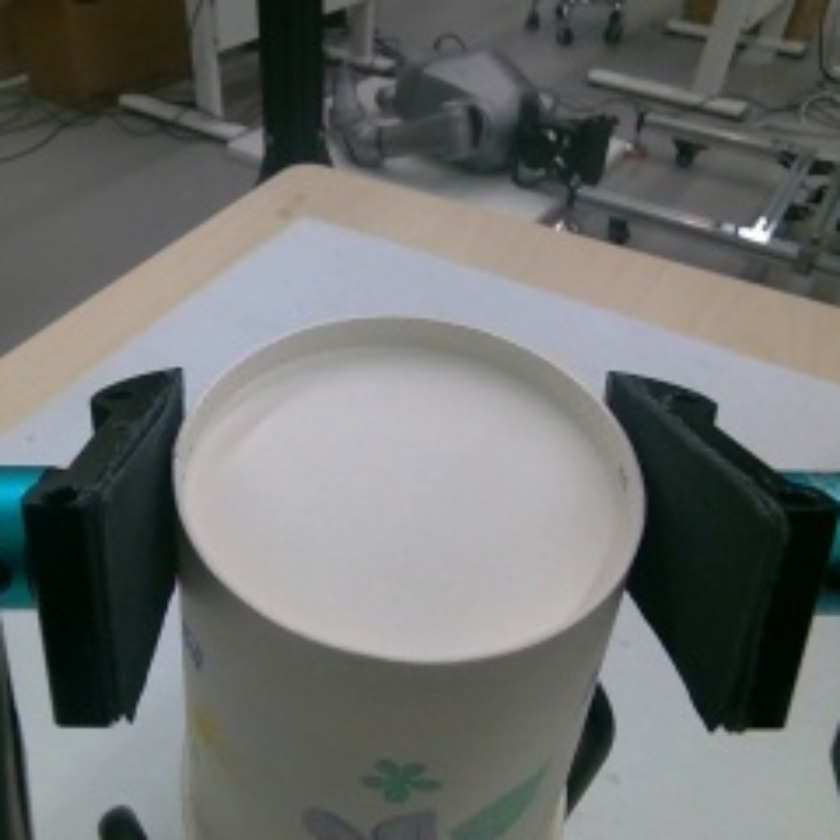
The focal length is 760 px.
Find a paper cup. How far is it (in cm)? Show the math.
Position in the image: (411, 495)
Endpoints: (183, 579), (621, 579)
Apparent size = 621 - 183 = 438 px
Actual size ~ 4.6 cm
Depth = focal length * actual size / apparent size = 760 * 4.6 / 438 = 8.0 cm
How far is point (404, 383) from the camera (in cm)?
10.2
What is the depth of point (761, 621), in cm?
7.1
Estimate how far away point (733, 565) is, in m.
0.07
